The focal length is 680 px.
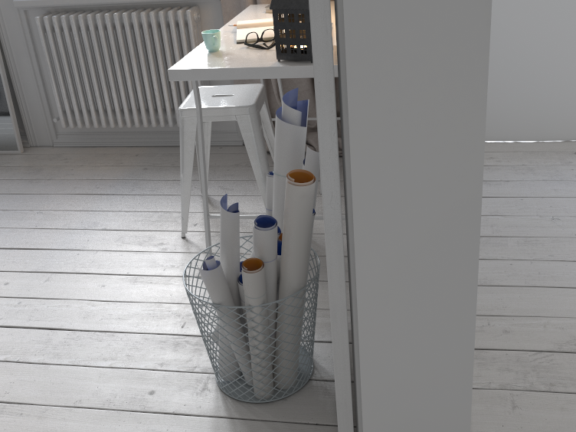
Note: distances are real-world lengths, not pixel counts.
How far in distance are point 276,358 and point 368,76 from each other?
3.28ft

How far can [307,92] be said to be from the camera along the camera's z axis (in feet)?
11.0

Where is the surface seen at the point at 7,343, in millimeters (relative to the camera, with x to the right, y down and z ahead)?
(-914, 416, 2238)

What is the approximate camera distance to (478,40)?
1043mm

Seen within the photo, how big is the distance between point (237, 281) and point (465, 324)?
0.66 m

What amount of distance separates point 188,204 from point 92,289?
50 centimetres

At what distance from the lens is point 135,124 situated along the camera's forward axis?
365cm

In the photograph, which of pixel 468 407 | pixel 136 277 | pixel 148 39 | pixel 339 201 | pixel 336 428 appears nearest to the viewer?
pixel 339 201

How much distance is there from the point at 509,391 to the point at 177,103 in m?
2.34

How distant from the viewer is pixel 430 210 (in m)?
1.19

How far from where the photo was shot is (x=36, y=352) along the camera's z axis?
2177 mm

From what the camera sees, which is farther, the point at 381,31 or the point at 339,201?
the point at 339,201

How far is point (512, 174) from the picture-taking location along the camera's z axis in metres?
3.07

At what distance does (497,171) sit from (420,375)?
6.41ft

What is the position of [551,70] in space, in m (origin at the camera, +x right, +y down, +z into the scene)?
(1.27, -0.70, 3.23)

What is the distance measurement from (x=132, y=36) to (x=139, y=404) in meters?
2.14

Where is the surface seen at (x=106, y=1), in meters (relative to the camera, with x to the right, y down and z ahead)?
(-0.90, -1.07, 3.41)

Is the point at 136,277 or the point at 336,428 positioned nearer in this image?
the point at 336,428

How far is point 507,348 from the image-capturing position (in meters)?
1.99

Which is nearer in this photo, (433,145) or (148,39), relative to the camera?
(433,145)

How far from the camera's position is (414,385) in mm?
1375

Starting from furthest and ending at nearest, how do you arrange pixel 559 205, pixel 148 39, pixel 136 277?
pixel 148 39, pixel 559 205, pixel 136 277

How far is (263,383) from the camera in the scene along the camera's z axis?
72.5 inches
